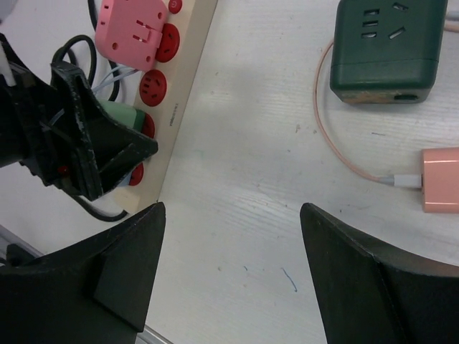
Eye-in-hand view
With the pink adapter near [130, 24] as the reference, the dark green adapter cube near [388, 39] lies to the right in the picture.
toward the pink adapter, the camera-relative depth direction for the dark green adapter cube near [388, 39]: farther
